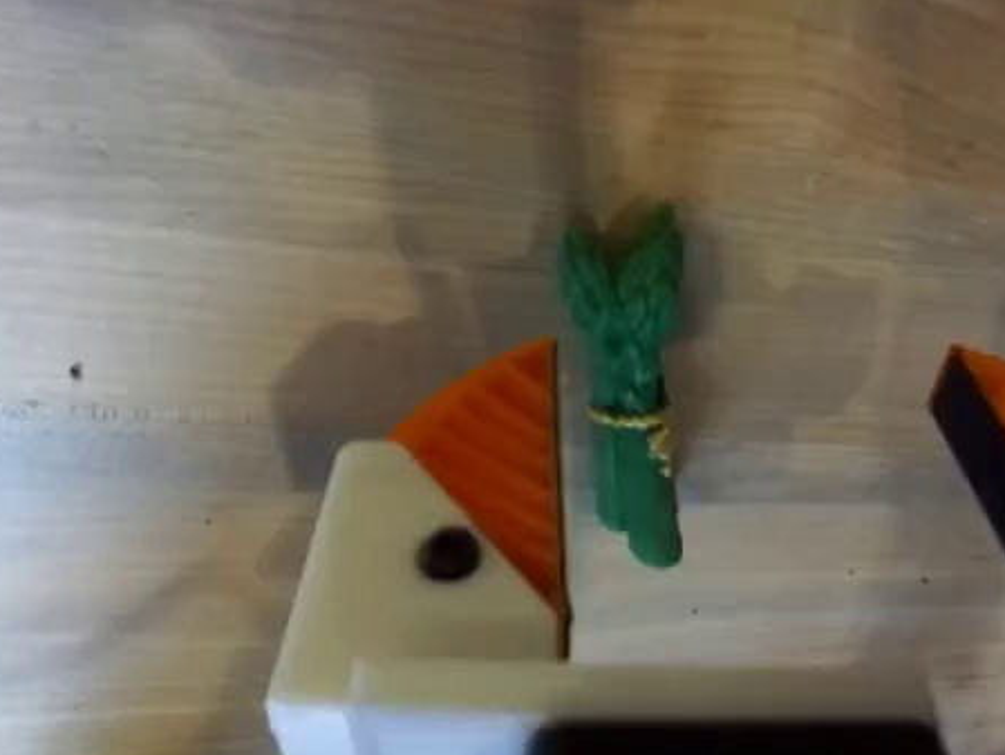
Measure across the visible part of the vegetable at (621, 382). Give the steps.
Actual size ≈ 9.1 cm
Opposite edges: (621, 211), (621, 532)
Apparent size = 532 - 211 = 321 px
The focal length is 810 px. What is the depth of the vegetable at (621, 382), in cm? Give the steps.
Distance from the camera = focal length * actual size / apparent size = 810 * 9.1 / 321 = 23.0 cm
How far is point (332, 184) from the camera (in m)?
0.201
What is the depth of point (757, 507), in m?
0.275
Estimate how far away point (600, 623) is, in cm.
26.9
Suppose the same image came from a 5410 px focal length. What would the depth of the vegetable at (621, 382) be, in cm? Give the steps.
Distance from the camera = focal length * actual size / apparent size = 5410 * 9.1 / 321 = 153.4 cm
